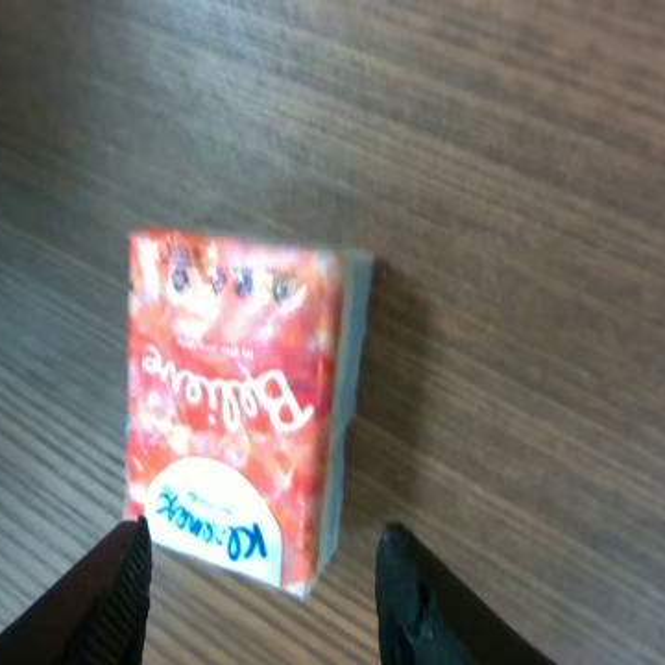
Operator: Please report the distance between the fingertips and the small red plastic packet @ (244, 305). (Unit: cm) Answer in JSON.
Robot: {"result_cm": 4.7}
